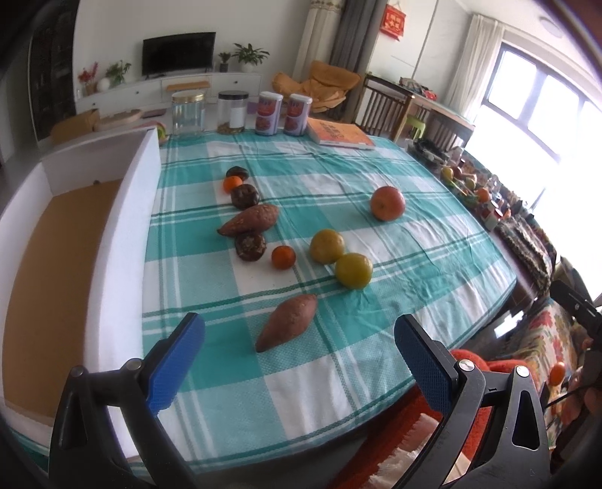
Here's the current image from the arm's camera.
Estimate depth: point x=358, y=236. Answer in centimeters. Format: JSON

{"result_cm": 39.0}

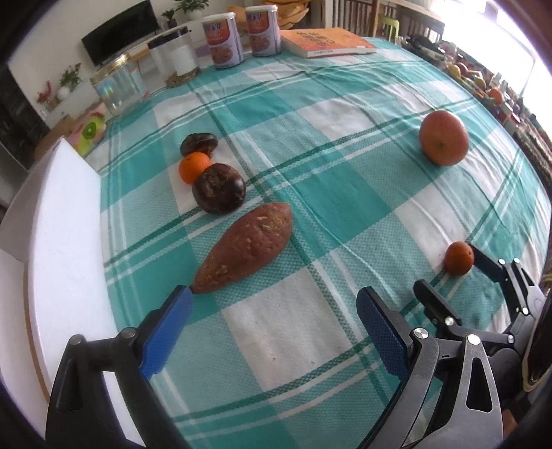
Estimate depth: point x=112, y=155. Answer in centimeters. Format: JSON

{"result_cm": 26.0}

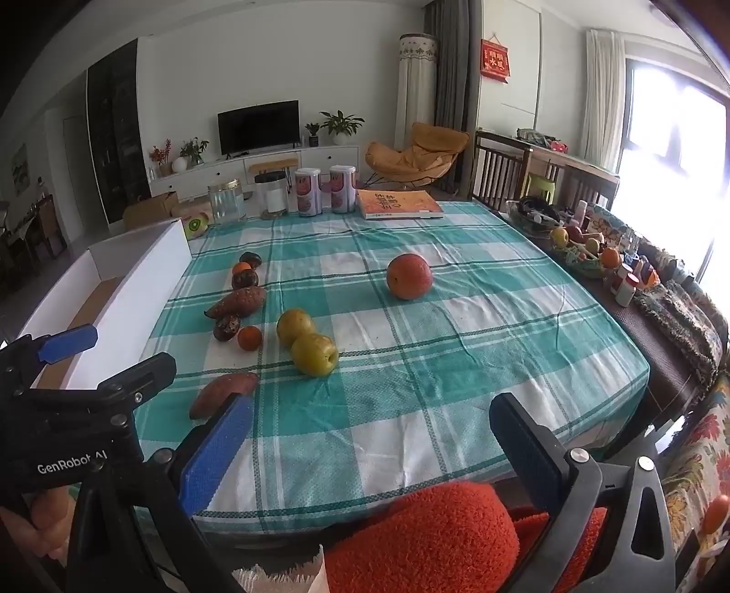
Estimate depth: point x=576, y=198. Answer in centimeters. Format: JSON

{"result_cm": 237.8}

